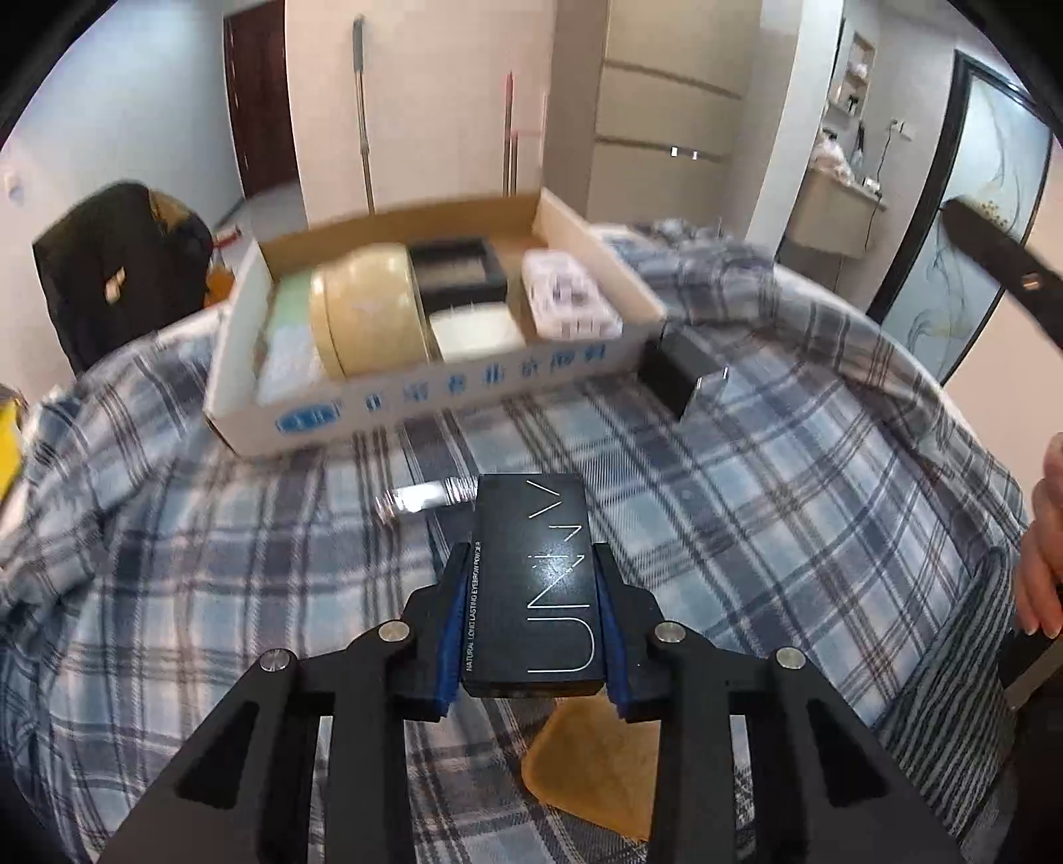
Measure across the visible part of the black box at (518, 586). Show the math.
Actual size ≈ 3.3 cm
Edges: (469, 586), (596, 586)
Size in the image = 596 - 469 = 127 px
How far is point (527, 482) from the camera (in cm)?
12.8
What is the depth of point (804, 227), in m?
1.33
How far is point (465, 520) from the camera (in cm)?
16.8
